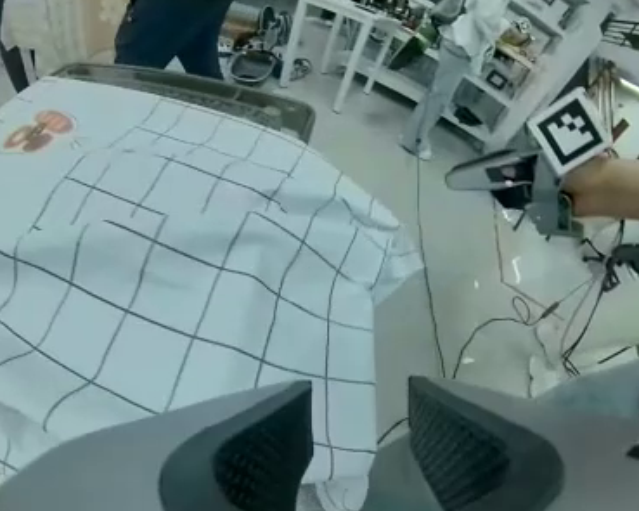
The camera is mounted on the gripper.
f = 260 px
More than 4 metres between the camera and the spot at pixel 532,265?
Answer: No.
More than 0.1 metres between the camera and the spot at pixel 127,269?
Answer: Yes.
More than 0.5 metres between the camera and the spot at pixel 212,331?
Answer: No.
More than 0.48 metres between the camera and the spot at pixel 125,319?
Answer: No.
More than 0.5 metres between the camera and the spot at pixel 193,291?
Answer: No.
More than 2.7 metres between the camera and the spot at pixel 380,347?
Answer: No.
